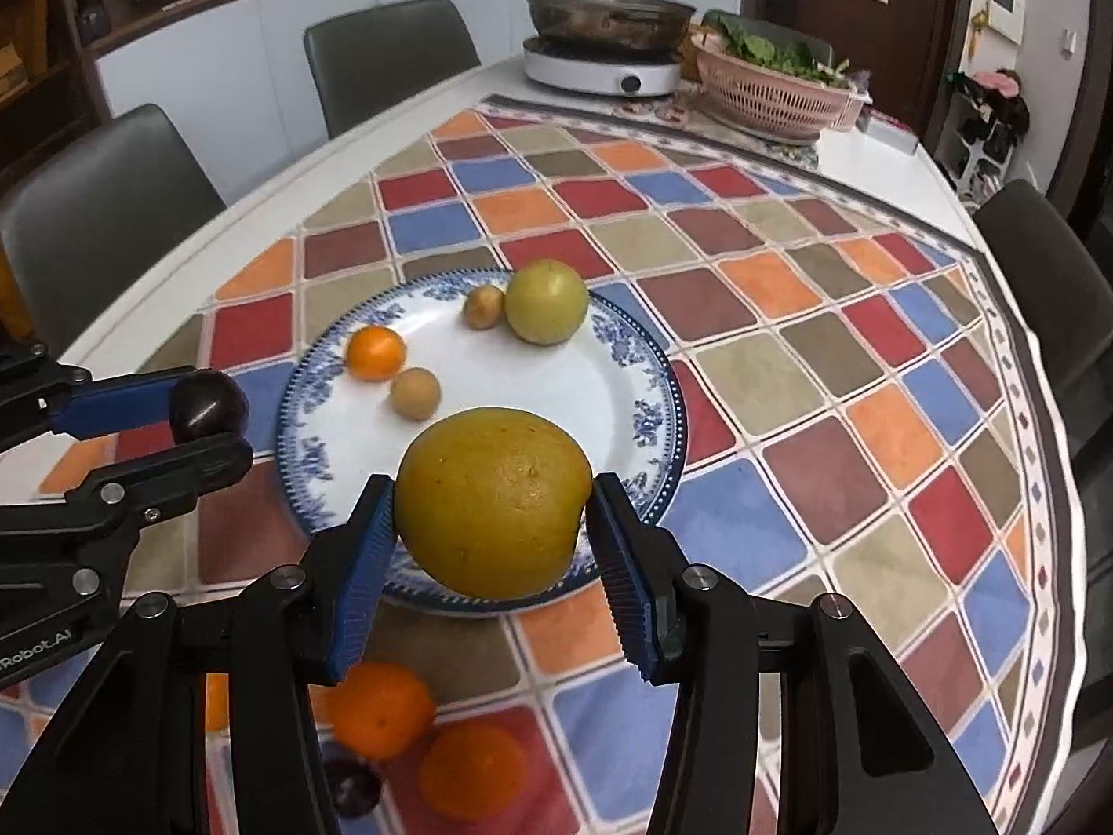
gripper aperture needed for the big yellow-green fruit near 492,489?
Approximately 4.6 centimetres.
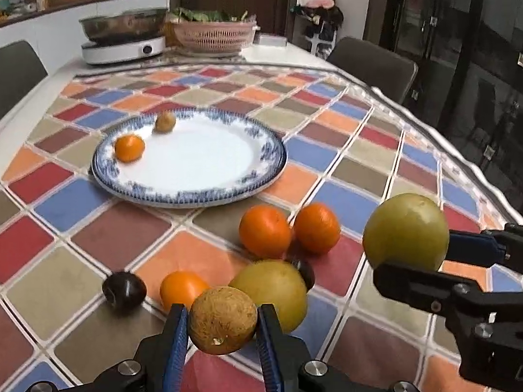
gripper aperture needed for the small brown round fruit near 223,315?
Approximately 2.6 centimetres.
